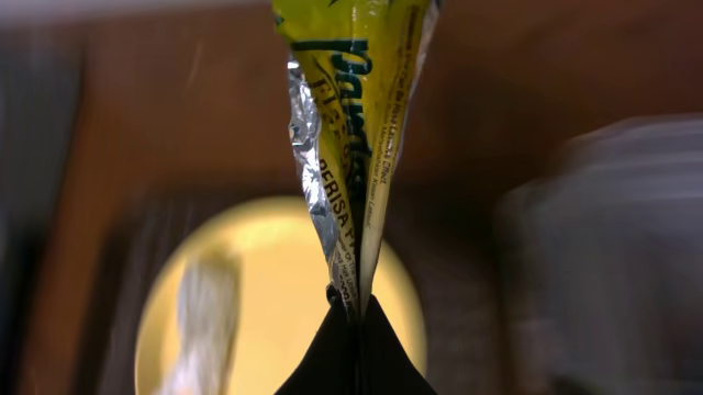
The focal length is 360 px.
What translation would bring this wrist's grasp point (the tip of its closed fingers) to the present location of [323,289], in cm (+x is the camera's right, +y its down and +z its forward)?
(-1.6, 2.8, 14.5)

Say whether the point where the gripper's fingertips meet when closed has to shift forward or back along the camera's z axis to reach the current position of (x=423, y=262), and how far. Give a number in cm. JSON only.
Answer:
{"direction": "forward", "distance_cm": 14.7}

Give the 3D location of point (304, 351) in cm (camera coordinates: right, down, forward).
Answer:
(-2.8, 10.1, 23.1)

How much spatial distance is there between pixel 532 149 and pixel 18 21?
406 millimetres

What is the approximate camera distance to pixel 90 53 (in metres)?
0.325

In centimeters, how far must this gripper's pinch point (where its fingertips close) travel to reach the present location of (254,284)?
16.4

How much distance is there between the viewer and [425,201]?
0.253m

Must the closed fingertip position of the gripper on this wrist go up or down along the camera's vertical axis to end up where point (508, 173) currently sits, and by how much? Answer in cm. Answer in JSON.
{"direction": "up", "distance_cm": 5.0}

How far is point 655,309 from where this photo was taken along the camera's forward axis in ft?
0.704

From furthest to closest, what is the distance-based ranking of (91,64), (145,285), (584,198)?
(91,64) → (145,285) → (584,198)

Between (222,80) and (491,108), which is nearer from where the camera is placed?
(491,108)

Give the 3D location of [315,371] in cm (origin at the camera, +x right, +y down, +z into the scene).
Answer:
(-0.5, 2.9, 5.9)

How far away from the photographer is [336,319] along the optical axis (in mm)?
78

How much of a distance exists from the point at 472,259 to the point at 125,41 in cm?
35.2

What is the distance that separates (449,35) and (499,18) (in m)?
0.043

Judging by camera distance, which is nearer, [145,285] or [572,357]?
[572,357]

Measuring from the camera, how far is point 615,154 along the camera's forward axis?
0.246m

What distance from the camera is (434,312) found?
23.3 centimetres

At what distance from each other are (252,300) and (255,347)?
3.0 cm

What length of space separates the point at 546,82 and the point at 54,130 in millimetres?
403

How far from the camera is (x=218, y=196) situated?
26.9cm

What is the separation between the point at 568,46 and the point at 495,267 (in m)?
0.185

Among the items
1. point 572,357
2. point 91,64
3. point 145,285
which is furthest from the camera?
point 91,64

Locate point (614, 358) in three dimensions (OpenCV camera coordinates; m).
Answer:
(0.157, 0.096, 0.208)

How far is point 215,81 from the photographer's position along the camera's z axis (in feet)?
0.988

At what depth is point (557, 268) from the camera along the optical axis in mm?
225
